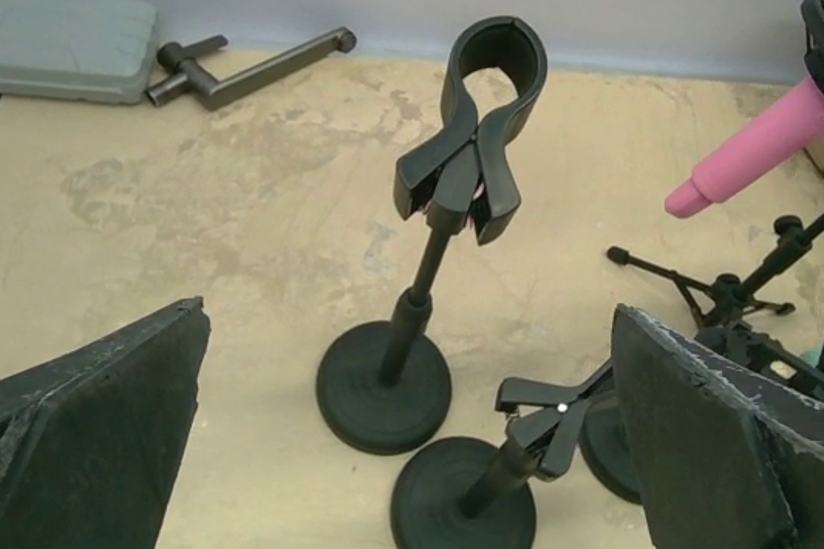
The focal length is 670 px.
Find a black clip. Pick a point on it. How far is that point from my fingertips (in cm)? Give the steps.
Where the fingertips would meet: at (410, 316), depth ~ 14.8 cm
Black clip: at (456, 184), depth ~ 27.2 cm
Ahead = object depth - fingertip depth = 27.2 - 14.8 = 12.4 cm
Right of the fingertips ~ 1.2 cm
Down from the fingertips ~ -3.3 cm
Distance = sqrt(ahead**2 + right**2 + down**2) = sqrt(12.4**2 + 1.2**2 + (-3.3)**2) = 12.9 cm
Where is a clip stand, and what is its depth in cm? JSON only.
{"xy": [384, 371], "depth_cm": 50.8}
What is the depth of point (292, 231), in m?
0.610
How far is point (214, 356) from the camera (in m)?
0.525
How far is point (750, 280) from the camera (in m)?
0.569
